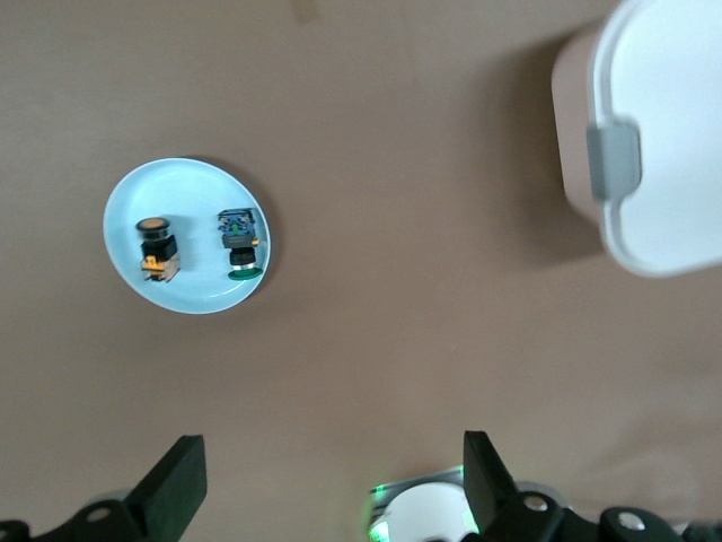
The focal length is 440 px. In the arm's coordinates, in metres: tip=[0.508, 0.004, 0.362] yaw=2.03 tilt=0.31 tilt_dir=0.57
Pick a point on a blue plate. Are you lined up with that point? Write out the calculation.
Blue plate: at (184, 191)
Where the gripper would land: (343, 204)
Error right in the picture ≈ -0.177 m
Error up in the picture ≈ 0.021 m
Picture right, in the arm's axes = (cos(yaw), sin(yaw)) = (cos(2.03), sin(2.03)) = (-0.443, 0.896)
Picture up, in the arm's axes = (-sin(yaw), cos(yaw)) = (-0.896, -0.443)
Move = error right * picture right + error up * picture up = -0.177 * (-0.443, 0.896) + 0.021 * (-0.896, -0.443) = (0.060, -0.168) m
Target = tip + move = (0.508, 0.004) + (0.060, -0.168) = (0.568, -0.164) m
Length of the move = sqrt(0.060^2 + (-0.168)^2) = 0.178 m
Lined up (within 0.02 m)? 0.178 >= 0.02, so no
